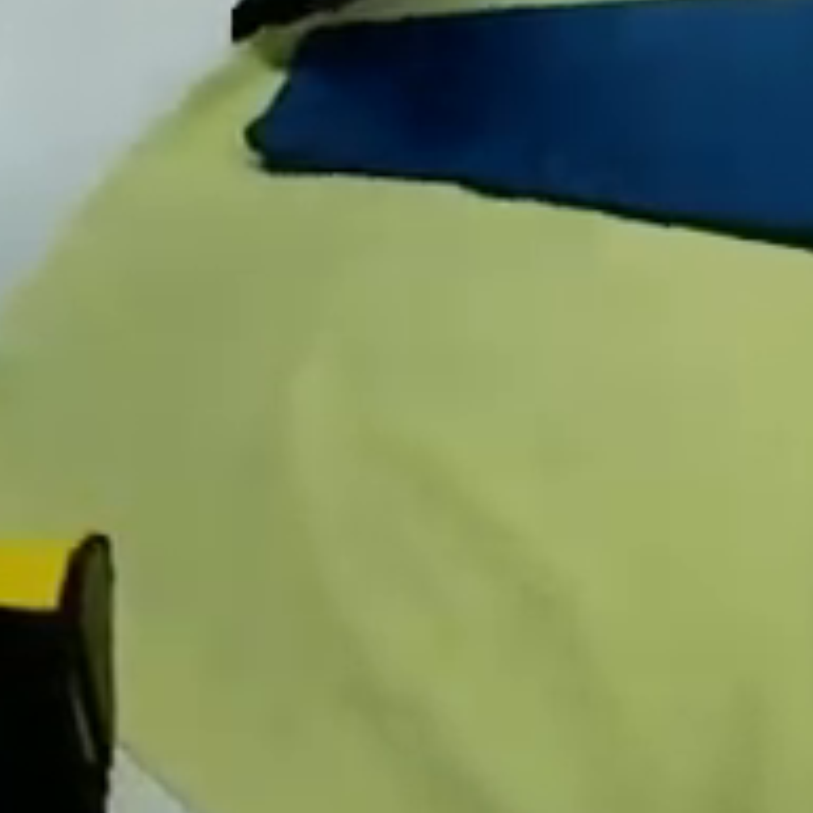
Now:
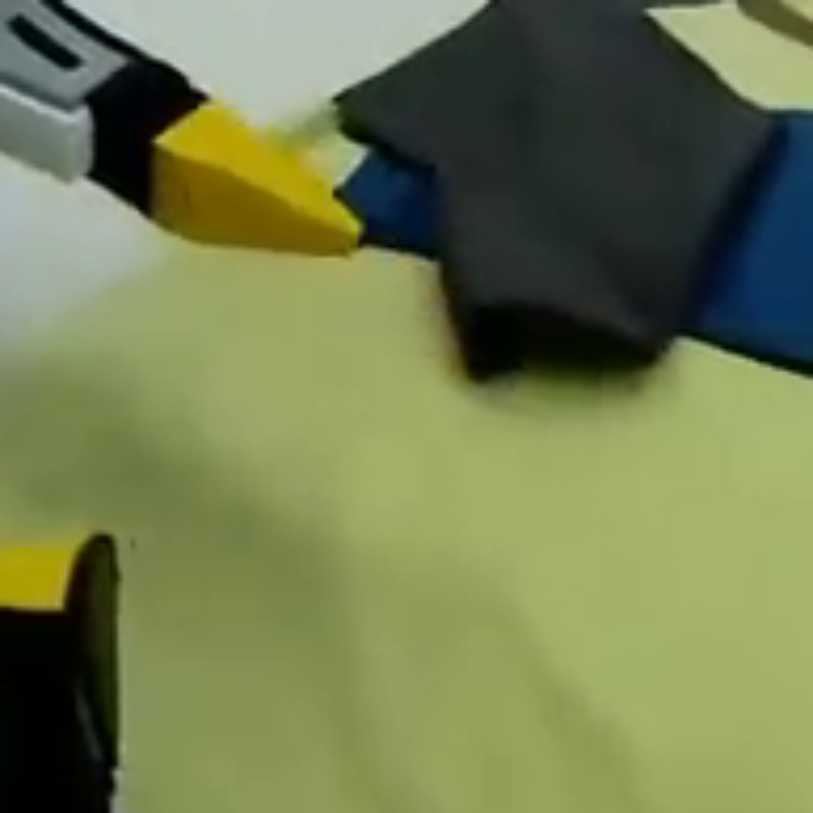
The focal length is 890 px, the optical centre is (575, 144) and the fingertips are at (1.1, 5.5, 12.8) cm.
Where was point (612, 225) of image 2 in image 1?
[512, 119]
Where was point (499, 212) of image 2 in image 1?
[409, 122]
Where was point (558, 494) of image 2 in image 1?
[488, 372]
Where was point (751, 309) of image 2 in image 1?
[650, 178]
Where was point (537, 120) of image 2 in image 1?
[434, 33]
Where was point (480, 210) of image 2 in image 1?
[392, 123]
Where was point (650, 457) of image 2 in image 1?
[569, 327]
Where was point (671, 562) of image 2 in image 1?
[597, 419]
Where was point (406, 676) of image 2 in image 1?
[368, 563]
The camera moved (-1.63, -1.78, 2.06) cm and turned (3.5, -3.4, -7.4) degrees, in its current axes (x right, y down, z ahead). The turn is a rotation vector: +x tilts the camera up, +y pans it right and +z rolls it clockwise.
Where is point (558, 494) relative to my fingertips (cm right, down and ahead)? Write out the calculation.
Same point in image 1: (488, 372)
Lens distortion: too large to triangulate
Depth ≈ 23.4 cm
Right of the camera ≈ -0.5 cm
Down from the camera ≈ 9.7 cm
From the fingertips = (right, down, depth) − fingertips = (-0.5, 9.7, 23.4) − (1.1, 5.5, 12.8) = (-1.6, 4.2, 10.6) cm
Between the fingers? no
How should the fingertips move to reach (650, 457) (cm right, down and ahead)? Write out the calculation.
Same point in image 1: (569, 327)
Lens distortion: too large to triangulate
Depth ≈ 23.9 cm
Right of the camera ≈ 2.1 cm
Down from the camera ≈ 8.8 cm
From the fingertips = (right, down, depth) − fingertips = (2.1, 8.8, 23.9) − (1.1, 5.5, 12.8) = (1.0, 3.3, 11.1) cm
Between the fingers? no
